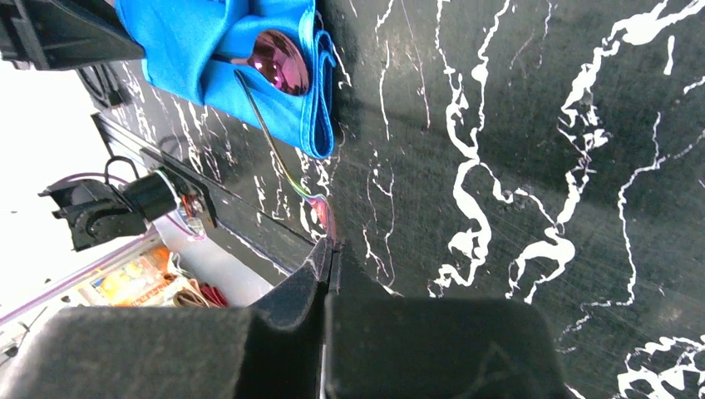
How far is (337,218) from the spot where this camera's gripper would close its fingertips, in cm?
13.9

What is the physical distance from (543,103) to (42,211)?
0.52m

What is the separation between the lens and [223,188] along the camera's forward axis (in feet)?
1.41

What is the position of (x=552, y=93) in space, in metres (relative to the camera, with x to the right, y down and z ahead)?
(0.079, -0.044, 0.142)

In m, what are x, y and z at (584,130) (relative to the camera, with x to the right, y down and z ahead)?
(0.091, -0.028, 0.141)

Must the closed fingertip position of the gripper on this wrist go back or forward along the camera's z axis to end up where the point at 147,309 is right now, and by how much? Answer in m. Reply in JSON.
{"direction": "back", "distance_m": 0.117}

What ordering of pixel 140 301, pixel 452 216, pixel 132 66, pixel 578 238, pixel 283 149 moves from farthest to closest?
pixel 140 301 → pixel 132 66 → pixel 283 149 → pixel 452 216 → pixel 578 238

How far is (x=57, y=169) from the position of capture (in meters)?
0.65

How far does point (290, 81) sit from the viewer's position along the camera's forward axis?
21.2cm

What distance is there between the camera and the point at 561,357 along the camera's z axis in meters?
0.20

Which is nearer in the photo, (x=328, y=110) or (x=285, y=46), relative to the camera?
(x=285, y=46)

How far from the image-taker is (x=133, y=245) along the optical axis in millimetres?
794

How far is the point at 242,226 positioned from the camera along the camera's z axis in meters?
0.45

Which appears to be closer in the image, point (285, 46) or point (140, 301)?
point (285, 46)

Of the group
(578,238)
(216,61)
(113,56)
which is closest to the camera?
(578,238)

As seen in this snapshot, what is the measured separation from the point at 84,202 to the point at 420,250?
16.53 inches

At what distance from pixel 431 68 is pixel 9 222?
0.49 meters

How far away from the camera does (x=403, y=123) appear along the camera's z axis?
0.20m

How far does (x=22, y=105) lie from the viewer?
23.04 inches

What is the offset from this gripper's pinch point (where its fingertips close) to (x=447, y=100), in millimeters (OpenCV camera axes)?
(54, -67, 25)

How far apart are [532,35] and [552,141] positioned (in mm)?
44

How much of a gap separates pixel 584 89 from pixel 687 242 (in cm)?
7.0

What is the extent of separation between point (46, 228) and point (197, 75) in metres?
0.31

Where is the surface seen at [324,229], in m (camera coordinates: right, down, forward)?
(-0.024, 0.022, 0.310)

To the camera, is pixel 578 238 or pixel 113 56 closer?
pixel 578 238

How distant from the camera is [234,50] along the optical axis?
236 millimetres

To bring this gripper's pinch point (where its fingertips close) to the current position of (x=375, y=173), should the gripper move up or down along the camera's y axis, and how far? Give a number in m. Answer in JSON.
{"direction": "up", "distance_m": 0.037}
